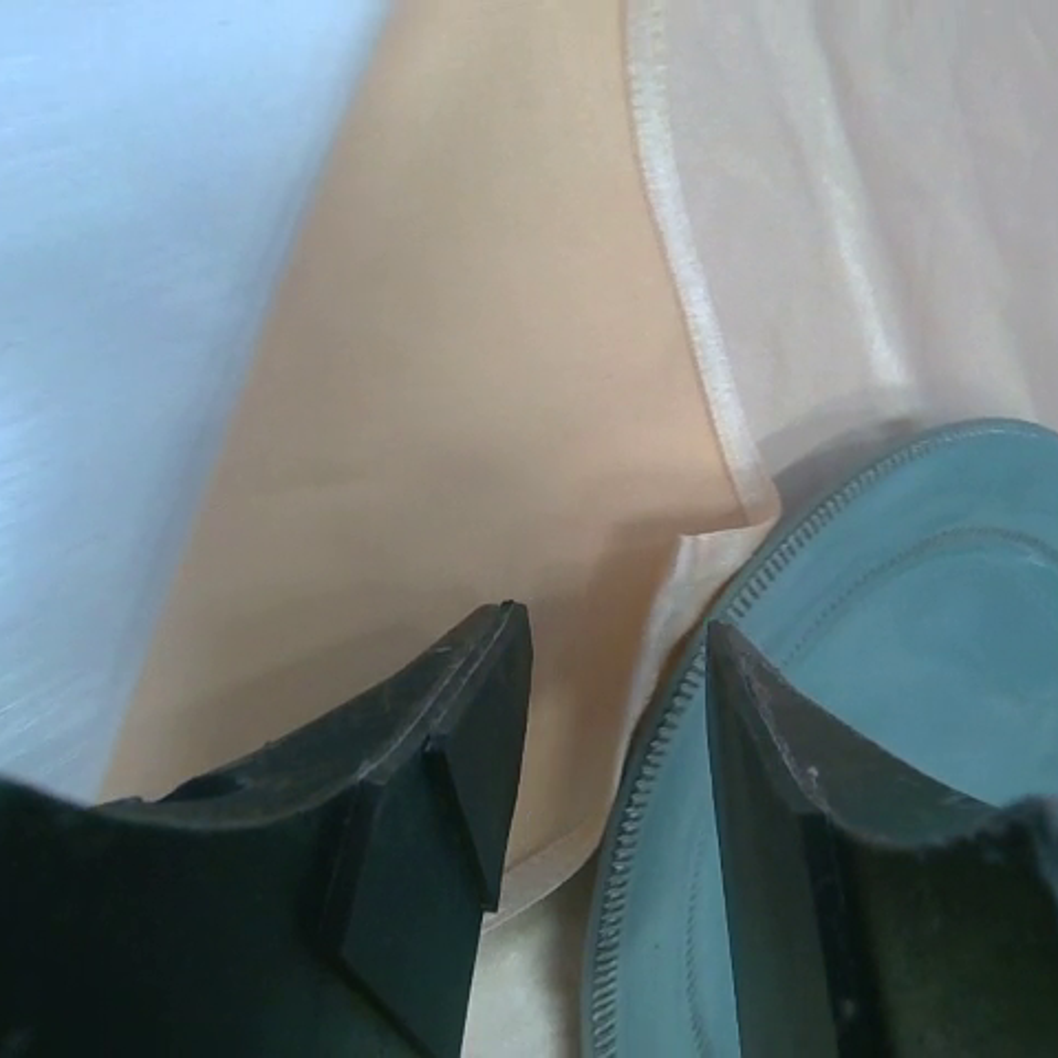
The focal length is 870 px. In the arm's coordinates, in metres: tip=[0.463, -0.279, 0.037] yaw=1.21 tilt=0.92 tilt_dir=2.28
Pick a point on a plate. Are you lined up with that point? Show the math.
Plate: pixel (973, 605)
Going straight down, the gripper lands at: (567, 611)
Error right in the image ≈ 0.112 m
Error up in the image ≈ -0.009 m
Image right, in the arm's axes = (cos(yaw), sin(yaw)) = (cos(1.21), sin(1.21)) = (0.353, 0.936)
Image up, in the arm's axes = (-sin(yaw), cos(yaw)) = (-0.936, 0.353)
Move = error right × image right + error up × image up = 0.112 × (0.353, 0.936) + (-0.009) × (-0.936, 0.353) = (0.048, 0.102) m
Goal = tip + move = (0.463, -0.279) + (0.048, 0.102) = (0.511, -0.177) m
Distance to move = √(0.048² + 0.102²) = 0.113 m
Lined up (within 0.02 m)? 0.113 ≥ 0.02, so no
